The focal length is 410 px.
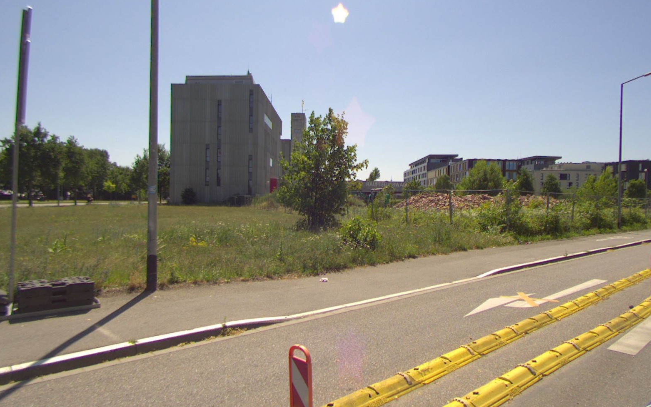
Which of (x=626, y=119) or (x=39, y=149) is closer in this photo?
(x=626, y=119)

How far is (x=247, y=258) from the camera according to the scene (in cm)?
912

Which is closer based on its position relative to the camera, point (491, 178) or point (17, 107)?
point (17, 107)

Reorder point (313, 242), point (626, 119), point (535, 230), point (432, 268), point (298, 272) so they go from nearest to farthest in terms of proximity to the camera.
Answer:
point (298, 272)
point (432, 268)
point (313, 242)
point (535, 230)
point (626, 119)

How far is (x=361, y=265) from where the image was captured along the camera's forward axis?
31.5 ft

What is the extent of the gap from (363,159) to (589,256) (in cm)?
919

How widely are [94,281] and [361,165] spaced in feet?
44.7

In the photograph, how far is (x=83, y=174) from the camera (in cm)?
6311

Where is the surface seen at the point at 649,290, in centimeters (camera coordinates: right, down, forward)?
(573, 147, 739)

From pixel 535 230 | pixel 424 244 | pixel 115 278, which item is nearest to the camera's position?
pixel 115 278

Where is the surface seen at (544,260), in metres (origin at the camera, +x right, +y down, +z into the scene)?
(5.73, 1.44, 10.91)

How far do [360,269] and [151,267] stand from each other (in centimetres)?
428

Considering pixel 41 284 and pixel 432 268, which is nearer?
pixel 41 284

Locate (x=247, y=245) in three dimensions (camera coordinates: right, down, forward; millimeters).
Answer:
(-2281, 1178, 12075)

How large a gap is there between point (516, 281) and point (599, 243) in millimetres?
10156

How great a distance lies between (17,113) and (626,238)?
2144 centimetres

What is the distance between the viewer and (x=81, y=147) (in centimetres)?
6324

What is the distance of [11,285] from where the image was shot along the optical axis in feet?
17.1

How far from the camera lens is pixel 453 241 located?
1280 centimetres

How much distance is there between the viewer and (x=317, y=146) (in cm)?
1760

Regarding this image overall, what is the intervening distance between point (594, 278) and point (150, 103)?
8.93 m

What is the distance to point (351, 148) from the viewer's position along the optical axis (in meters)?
18.4

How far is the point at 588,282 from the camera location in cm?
810
